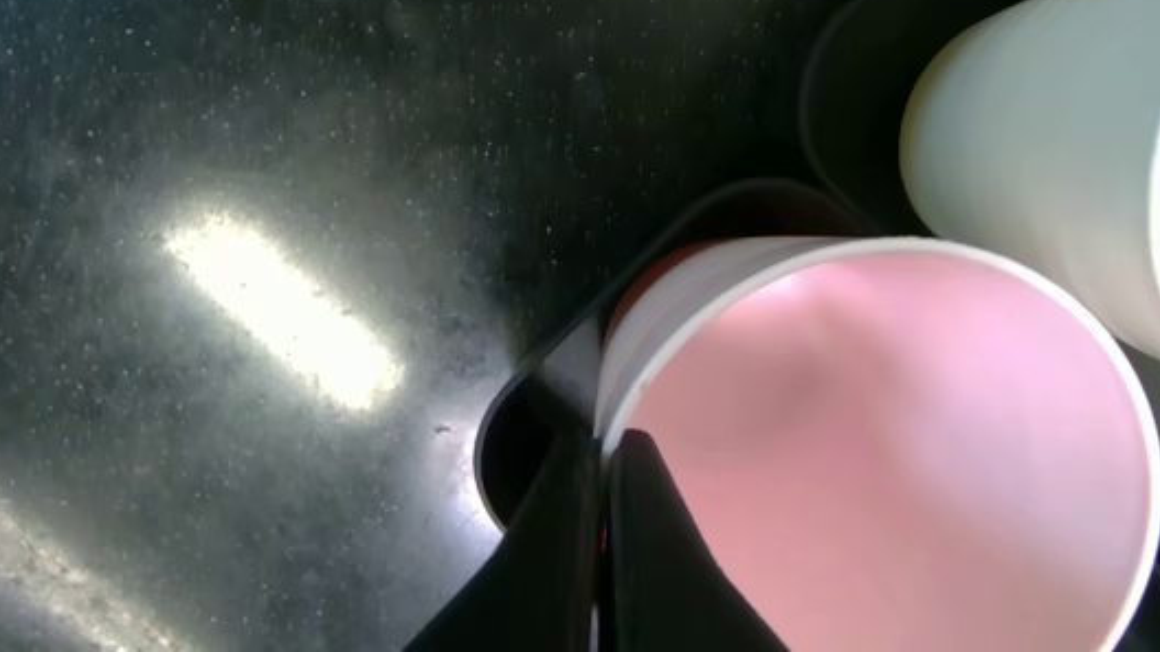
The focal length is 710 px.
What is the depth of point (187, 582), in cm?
17.7
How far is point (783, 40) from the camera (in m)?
0.17
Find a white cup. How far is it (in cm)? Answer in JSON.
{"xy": [1108, 148], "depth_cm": 9.1}
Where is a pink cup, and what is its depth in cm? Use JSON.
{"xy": [910, 455], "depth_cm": 12.8}
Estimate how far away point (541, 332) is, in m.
0.17
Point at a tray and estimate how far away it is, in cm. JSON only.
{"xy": [868, 14], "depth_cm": 16.5}
